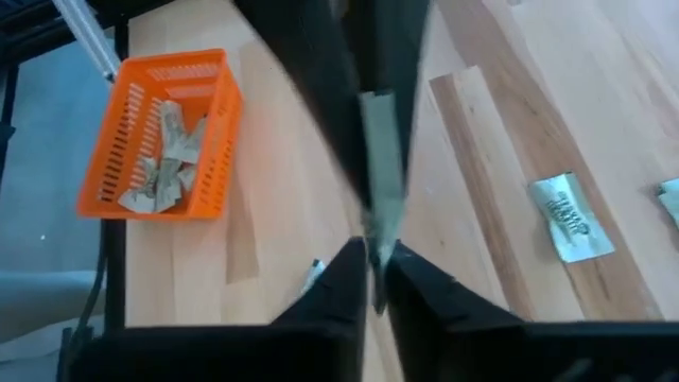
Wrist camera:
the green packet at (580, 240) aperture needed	0.032 m.
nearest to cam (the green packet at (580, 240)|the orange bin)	The green packet.
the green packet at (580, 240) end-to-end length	0.061 m.
